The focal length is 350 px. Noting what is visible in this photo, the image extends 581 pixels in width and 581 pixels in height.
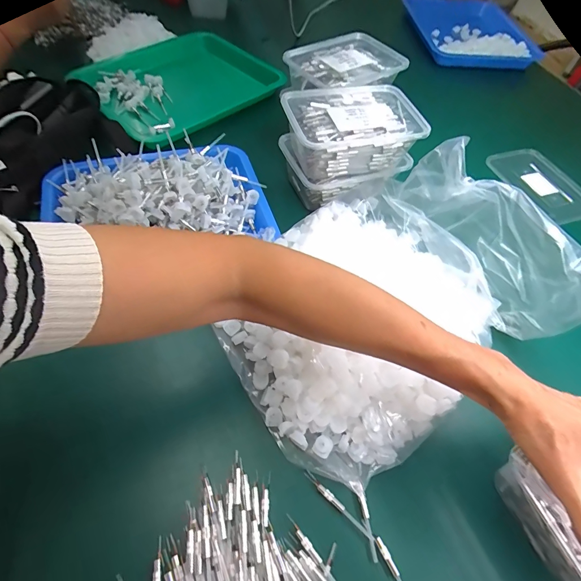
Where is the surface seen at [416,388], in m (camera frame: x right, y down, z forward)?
(0.120, 0.095, 0.348)

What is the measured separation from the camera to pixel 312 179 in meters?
0.50

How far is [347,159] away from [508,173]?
1.163 feet

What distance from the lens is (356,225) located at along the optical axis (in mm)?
502

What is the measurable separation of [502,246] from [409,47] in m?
0.78

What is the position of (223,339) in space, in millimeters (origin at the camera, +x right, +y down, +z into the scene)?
(-77, 56, 398)

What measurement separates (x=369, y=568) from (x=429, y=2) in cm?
129.1

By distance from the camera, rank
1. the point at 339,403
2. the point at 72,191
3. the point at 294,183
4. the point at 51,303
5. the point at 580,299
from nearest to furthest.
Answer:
the point at 51,303, the point at 339,403, the point at 580,299, the point at 72,191, the point at 294,183

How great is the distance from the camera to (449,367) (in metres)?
0.26

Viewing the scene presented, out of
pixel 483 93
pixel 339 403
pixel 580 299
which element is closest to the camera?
pixel 339 403

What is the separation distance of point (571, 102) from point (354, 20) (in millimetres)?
655

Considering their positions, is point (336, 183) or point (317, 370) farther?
point (336, 183)

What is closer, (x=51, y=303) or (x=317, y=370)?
(x=51, y=303)

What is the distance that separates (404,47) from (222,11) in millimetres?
484

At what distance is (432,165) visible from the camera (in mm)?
444

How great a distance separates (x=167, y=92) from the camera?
2.206 ft

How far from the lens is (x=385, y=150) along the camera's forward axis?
1.518 feet

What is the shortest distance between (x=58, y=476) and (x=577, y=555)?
0.43 m

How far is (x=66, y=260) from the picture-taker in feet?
0.57

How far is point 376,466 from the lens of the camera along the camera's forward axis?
33.2 centimetres

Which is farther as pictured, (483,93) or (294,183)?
(483,93)

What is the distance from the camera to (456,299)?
448mm

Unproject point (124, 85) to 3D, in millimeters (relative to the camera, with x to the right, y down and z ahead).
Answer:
(-311, -383, 645)
